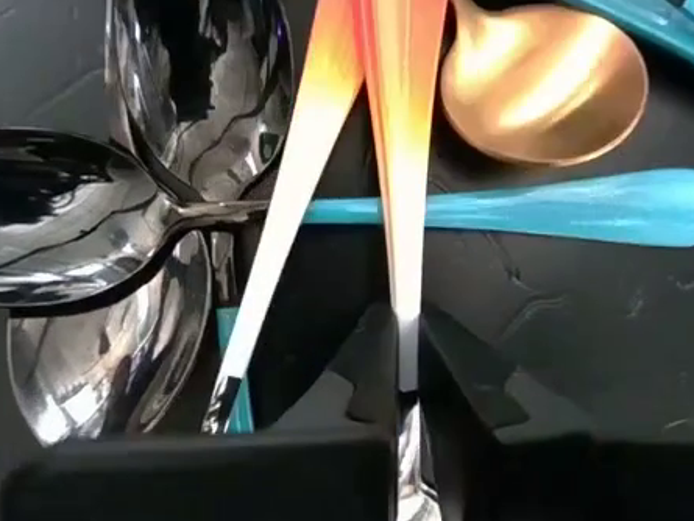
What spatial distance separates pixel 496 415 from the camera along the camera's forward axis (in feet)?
0.20

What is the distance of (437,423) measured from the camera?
0.08 meters

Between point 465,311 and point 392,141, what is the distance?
4.2cm

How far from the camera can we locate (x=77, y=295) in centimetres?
9.9

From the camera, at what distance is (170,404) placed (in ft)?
0.35

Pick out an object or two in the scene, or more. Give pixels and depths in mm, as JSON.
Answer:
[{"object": "gold spoon", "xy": [540, 74], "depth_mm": 111}, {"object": "pale stretch", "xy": [404, 309], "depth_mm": 99}]

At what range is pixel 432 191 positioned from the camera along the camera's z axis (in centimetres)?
11.4

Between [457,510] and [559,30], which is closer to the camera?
[457,510]

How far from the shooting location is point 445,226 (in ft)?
0.37

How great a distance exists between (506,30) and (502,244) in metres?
0.05

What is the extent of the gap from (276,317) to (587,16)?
9.6cm

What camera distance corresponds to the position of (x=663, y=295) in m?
0.12

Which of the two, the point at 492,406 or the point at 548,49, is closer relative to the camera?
the point at 492,406

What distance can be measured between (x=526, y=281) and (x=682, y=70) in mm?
64

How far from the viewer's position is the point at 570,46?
110 mm

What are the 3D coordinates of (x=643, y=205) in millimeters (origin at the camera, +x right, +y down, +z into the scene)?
(69, -13, 116)

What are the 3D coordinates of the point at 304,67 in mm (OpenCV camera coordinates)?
(-9, -42, 109)
